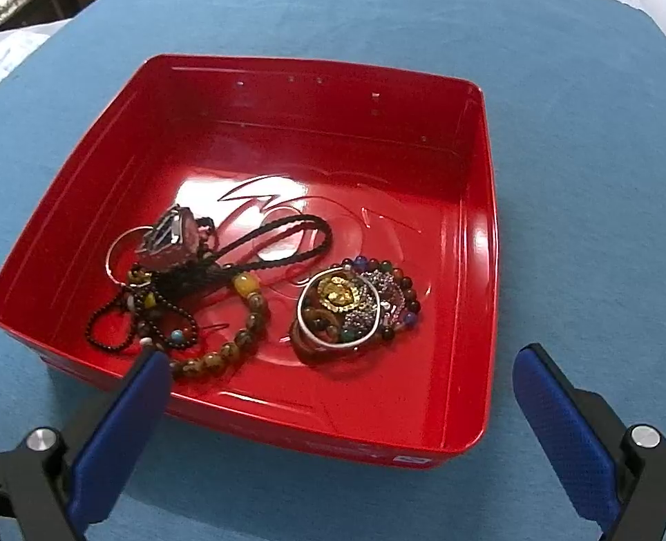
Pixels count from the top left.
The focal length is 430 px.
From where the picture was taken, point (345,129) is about 30.5 centimetres away.
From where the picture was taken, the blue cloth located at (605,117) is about 35.0 centimetres away.
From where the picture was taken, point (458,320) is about 23.5 centimetres away.
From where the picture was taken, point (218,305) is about 24.6 centimetres away.
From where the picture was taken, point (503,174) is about 30.2 centimetres away.
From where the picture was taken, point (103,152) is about 25.1 centimetres away.
